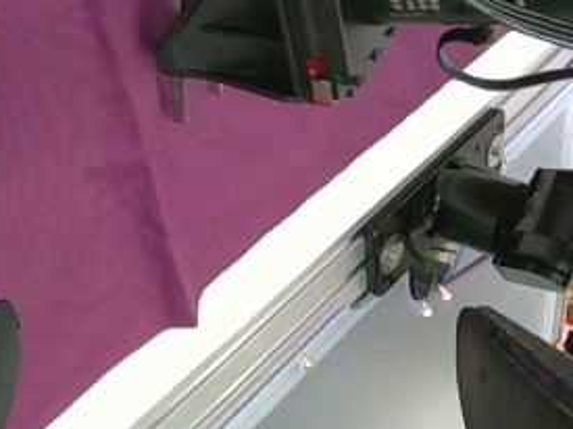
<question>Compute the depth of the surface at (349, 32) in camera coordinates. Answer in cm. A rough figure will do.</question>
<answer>29cm</answer>
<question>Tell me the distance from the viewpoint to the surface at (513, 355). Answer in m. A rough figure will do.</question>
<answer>0.12m</answer>
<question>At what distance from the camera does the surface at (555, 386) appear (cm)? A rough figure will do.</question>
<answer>10cm</answer>
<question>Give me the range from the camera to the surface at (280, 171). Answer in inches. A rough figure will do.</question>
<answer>19in</answer>
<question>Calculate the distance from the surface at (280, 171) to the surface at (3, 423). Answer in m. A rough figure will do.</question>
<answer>0.35m</answer>
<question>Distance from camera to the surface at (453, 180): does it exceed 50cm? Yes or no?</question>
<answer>yes</answer>
